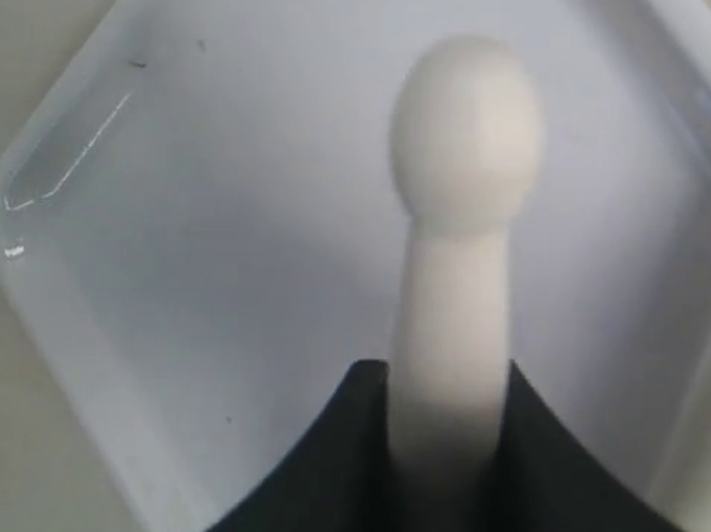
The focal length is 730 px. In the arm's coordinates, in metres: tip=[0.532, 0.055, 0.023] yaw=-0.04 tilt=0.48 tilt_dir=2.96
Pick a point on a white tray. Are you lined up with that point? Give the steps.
White tray: at (196, 218)
Going straight down, the gripper lands at: (522, 321)
Gap right in the image ≈ -0.092 m
Gap up in the image ≈ 0.007 m
Image right, in the arm's axes = (cos(yaw), sin(yaw)) = (cos(-0.04), sin(-0.04)) = (0.999, -0.040)
Image up, in the arm's axes = (-sin(yaw), cos(yaw)) = (0.040, 0.999)
Move = gap right × image right + gap up × image up = -0.092 × (0.999, -0.040) + 0.007 × (0.040, 0.999) = (-0.092, 0.011) m
Target = tip + move = (0.532, 0.055) + (-0.092, 0.011) = (0.440, 0.066) m
Length of the move = √((-0.092)² + 0.011²) = 0.093 m
Lined up (within 0.02 m)? 0.093 ≥ 0.02, so no
